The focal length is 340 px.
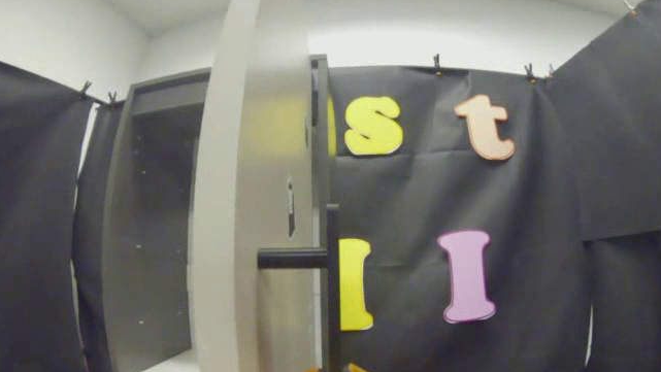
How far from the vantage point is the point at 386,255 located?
1.02 m

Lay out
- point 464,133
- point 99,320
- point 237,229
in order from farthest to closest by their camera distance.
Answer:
point 464,133, point 99,320, point 237,229

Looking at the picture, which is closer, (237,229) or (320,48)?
(237,229)

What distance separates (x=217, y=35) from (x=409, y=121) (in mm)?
965

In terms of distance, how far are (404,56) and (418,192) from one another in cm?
63.9

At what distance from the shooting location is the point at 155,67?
1318 millimetres

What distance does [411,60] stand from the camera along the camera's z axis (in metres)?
1.21

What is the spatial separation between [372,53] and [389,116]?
0.35 meters

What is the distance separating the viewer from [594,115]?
81.3 cm

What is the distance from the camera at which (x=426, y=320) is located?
93.2cm

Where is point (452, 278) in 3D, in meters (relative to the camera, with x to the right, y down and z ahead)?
(0.391, 0.323, 0.965)

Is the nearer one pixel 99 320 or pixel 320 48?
pixel 99 320

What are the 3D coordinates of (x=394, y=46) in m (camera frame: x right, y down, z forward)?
(0.256, -0.661, 1.243)

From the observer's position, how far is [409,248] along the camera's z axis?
3.336 feet

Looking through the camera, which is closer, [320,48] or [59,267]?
[59,267]

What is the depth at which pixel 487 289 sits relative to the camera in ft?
3.05

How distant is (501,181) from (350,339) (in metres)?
0.79

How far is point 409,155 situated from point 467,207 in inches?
11.07

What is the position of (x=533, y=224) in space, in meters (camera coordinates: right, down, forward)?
(0.688, 0.117, 0.967)

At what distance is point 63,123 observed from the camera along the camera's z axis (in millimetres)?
862

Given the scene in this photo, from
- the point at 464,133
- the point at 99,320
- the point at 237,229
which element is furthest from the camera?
the point at 464,133

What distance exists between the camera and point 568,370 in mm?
759

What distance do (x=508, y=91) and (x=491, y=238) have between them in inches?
25.81
